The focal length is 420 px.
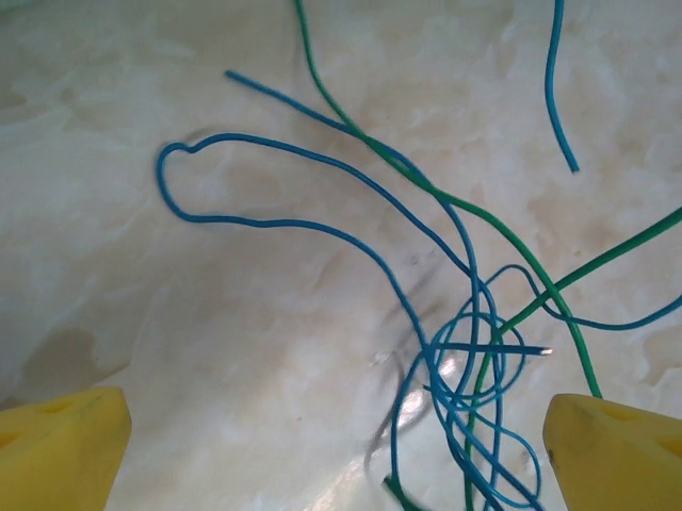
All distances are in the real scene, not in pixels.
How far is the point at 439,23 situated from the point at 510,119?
6.7 centimetres

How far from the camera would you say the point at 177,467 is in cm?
15.9

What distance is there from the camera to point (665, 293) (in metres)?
0.253

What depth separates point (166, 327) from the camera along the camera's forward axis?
0.165 meters

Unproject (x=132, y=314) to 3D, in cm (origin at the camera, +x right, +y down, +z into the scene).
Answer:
(-7.8, 2.2, 16.2)

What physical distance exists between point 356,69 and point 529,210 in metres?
0.120

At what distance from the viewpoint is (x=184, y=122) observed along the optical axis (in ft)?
0.590

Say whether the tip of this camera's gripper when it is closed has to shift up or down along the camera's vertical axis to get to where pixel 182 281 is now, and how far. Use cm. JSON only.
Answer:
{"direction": "up", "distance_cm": 2.5}

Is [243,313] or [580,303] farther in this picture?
[580,303]

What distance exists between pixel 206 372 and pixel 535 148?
0.211 m

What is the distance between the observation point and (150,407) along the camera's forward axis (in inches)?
6.27

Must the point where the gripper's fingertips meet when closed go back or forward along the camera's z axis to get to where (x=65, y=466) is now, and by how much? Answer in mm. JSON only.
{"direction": "back", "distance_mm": 19}

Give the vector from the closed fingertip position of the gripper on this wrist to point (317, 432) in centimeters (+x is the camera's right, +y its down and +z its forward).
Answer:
(-0.8, 3.9, 8.3)

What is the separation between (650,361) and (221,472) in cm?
24.2

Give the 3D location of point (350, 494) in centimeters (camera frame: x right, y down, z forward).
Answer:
(0.7, 10.0, 17.7)

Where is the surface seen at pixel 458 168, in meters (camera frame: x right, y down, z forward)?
(0.066, -0.047, 0.220)

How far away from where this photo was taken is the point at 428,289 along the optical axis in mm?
203

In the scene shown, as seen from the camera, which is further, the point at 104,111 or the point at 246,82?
the point at 246,82

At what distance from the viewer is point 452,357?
0.202 m

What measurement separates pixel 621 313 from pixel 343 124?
19.2 centimetres

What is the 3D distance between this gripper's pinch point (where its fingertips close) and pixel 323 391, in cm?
9.0

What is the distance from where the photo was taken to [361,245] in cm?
19.6

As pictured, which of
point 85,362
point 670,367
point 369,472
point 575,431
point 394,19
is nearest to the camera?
point 575,431

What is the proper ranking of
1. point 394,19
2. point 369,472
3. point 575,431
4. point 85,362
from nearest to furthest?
point 575,431 → point 85,362 → point 369,472 → point 394,19

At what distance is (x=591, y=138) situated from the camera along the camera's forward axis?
0.832 feet

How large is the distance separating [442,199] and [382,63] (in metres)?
0.077
